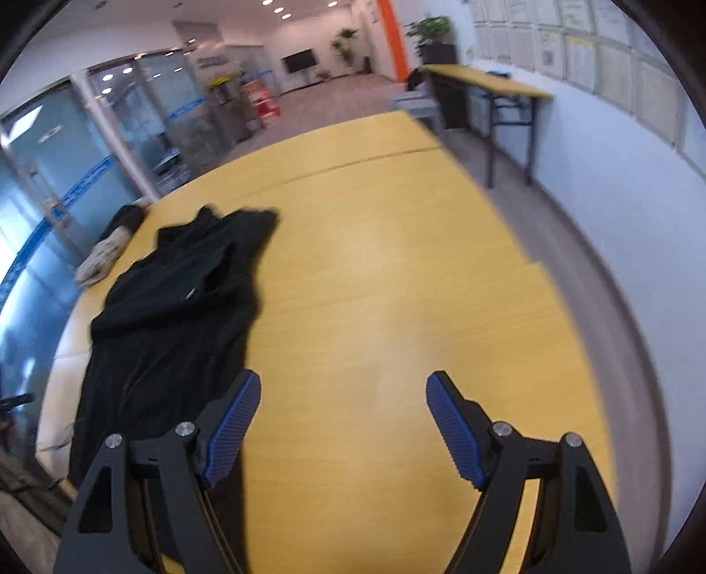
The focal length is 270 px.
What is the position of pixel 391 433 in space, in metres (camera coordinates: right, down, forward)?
(0.047, 0.130, 0.246)

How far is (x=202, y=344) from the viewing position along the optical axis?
368 millimetres

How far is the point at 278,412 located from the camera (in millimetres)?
292

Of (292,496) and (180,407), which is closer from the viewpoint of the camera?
(292,496)

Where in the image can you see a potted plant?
(430, 32)

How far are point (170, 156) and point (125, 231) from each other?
118.14 inches

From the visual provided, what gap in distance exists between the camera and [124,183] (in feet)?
6.163

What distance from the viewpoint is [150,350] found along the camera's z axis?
0.388m

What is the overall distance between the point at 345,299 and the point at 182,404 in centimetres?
27.7

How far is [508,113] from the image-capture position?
4.645ft

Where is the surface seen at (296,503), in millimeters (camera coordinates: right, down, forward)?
(-49, 209, 224)

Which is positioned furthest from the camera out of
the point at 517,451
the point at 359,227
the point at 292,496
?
the point at 359,227

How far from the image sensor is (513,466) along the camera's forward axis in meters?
0.056

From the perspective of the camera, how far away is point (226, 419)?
0.080 meters

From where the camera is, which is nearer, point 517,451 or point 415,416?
point 517,451

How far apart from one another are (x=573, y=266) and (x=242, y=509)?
1.685m

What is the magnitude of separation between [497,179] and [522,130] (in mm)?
486

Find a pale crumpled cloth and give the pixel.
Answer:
(103, 256)

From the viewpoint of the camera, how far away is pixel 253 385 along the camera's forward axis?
0.106m
